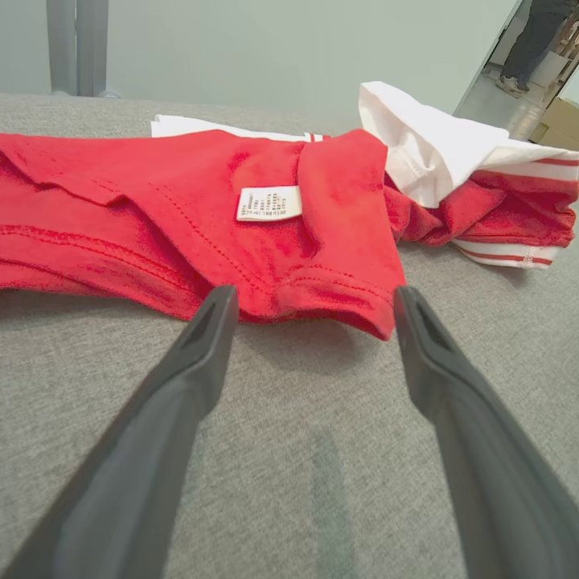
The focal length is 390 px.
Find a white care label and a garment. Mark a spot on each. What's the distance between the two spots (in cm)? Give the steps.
White care label: pixel (268, 203), depth ≈ 18.1 cm
Garment: pixel (67, 215), depth ≈ 14.5 cm
Difference in the image plane ≈ 7.3 cm
Depth difference = 18.1 − 14.5 = 3.6 cm
Distance = √(difference in the image plane² + depth difference²) = √(7.3² + 3.6²) = 8.1 cm
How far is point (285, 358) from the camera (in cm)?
15.8
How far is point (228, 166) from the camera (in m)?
0.194
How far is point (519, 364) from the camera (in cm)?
21.5
